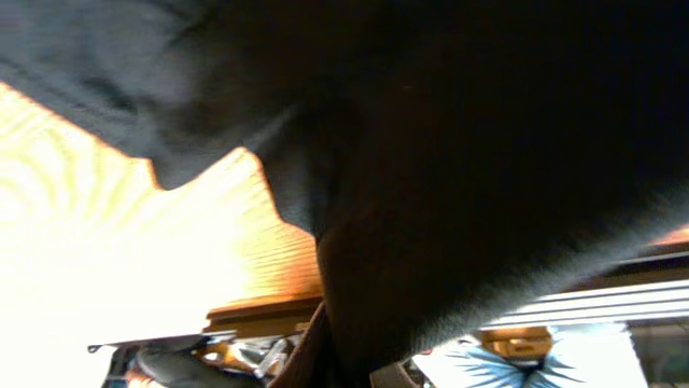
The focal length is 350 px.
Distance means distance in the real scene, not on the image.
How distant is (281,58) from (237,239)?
0.434ft

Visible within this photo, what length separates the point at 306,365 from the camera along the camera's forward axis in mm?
60

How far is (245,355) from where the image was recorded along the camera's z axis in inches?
13.12

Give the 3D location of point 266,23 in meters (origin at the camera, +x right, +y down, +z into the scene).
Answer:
(-0.021, -0.044, 0.089)

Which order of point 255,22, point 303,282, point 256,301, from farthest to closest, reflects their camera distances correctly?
point 256,301, point 303,282, point 255,22

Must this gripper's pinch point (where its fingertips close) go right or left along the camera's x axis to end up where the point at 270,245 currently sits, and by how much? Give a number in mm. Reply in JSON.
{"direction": "left", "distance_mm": 44}

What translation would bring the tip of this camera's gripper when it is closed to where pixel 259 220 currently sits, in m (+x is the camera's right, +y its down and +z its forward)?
(-0.044, -0.020, 0.088)

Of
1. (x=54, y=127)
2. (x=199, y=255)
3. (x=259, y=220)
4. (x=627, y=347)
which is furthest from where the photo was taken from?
(x=627, y=347)

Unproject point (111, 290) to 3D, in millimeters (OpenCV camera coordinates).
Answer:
(-212, 86, 312)

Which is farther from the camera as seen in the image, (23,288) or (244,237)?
(23,288)

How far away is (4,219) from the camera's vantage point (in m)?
0.205

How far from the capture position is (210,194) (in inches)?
6.52

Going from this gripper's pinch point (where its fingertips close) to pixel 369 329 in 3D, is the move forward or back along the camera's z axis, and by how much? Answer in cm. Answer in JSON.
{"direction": "back", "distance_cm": 2.0}

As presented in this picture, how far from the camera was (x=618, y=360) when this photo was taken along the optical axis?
31.44 inches

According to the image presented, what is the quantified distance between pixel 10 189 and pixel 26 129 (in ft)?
0.209

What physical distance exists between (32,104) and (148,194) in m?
0.058

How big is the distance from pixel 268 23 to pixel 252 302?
10.47 inches

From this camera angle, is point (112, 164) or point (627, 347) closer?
point (112, 164)

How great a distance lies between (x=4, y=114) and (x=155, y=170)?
5.4 cm

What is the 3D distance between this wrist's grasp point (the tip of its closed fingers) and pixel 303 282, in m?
0.167

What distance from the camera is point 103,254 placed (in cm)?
24.1

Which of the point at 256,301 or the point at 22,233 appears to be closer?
the point at 22,233

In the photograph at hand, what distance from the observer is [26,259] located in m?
0.259

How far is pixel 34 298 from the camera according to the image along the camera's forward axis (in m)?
0.354

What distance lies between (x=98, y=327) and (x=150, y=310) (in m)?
0.159

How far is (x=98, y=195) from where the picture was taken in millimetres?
174

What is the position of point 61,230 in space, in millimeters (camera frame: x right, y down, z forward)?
(-175, 21, 212)
